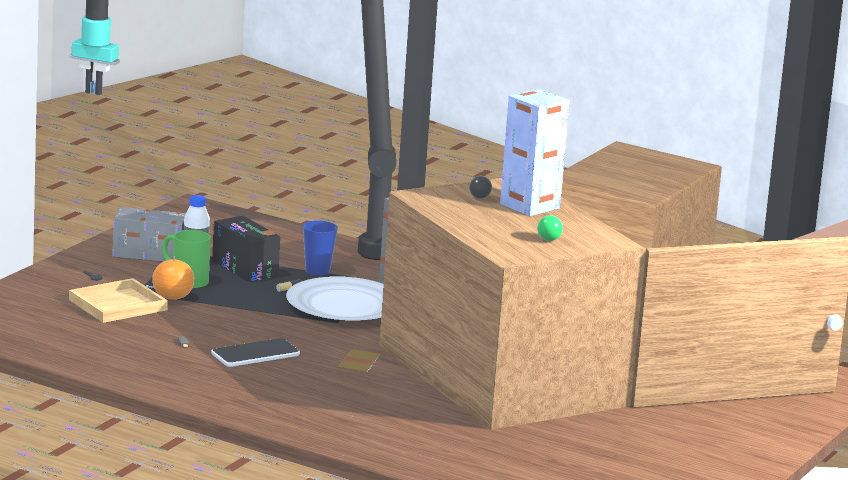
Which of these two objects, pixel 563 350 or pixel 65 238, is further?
pixel 65 238

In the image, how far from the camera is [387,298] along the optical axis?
198.63 inches

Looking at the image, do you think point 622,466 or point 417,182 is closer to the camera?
point 622,466

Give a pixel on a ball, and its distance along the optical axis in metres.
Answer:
(549, 228), 4.793 metres

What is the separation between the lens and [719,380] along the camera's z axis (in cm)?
494.0

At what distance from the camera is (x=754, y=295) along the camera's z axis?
16.084 ft

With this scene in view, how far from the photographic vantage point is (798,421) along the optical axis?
192.89 inches

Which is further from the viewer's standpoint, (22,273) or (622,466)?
(22,273)

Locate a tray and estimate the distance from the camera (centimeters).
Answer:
(118, 300), 519.9 centimeters

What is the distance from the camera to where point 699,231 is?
648.9cm

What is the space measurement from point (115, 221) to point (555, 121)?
945 millimetres

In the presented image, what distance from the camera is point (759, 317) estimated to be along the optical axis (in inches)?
193.75

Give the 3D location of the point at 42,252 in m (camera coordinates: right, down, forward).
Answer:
(-1.028, 0.034, 7.808)

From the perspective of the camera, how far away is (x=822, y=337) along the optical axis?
4978 mm

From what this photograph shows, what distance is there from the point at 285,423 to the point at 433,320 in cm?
33.3

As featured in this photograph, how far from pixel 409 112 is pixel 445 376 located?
2.004 m

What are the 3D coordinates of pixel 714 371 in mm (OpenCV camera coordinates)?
(494, 224, 4930)

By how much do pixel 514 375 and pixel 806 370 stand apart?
1.825 ft

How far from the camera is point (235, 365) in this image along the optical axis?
4.958m
